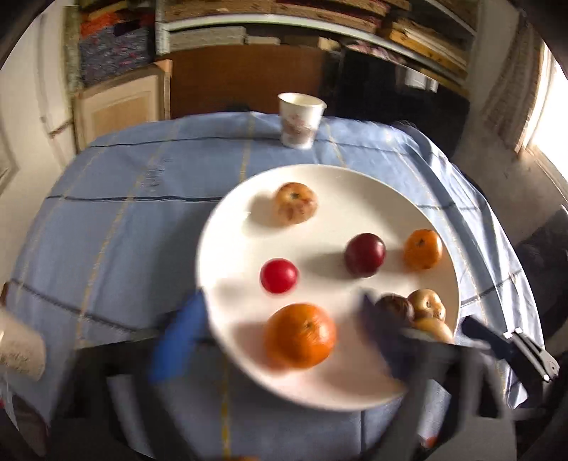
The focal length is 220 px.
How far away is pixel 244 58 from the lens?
809 millimetres

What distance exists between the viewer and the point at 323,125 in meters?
0.415

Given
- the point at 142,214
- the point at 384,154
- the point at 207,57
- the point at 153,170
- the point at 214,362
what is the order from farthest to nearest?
1. the point at 207,57
2. the point at 384,154
3. the point at 153,170
4. the point at 142,214
5. the point at 214,362

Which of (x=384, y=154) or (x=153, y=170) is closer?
(x=153, y=170)

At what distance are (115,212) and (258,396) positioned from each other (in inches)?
10.55

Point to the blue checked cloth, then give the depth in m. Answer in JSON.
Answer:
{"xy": [142, 220], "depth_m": 0.223}

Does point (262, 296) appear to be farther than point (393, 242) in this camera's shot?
No

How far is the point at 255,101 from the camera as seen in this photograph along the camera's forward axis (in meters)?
0.979

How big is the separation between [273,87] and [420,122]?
0.896 metres

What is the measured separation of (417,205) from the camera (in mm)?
296

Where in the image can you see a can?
(20, 349)

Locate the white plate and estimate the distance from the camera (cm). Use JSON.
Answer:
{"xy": [355, 184], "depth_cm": 26.1}

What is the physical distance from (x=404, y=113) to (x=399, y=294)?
123.2 centimetres

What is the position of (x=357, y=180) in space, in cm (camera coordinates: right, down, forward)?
(9.8, -6.8, 26.1)

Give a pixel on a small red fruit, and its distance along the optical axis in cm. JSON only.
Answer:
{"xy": [279, 276], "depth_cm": 14.2}

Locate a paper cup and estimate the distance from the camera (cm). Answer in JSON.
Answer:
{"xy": [301, 121], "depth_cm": 30.8}

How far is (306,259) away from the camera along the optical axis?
210 mm

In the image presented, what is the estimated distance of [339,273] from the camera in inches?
7.99

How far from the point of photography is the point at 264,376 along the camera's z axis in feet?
0.376

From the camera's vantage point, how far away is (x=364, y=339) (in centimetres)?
16.2

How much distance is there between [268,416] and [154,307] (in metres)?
0.132

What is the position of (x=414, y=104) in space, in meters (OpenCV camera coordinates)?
(0.772, -0.751, 0.922)
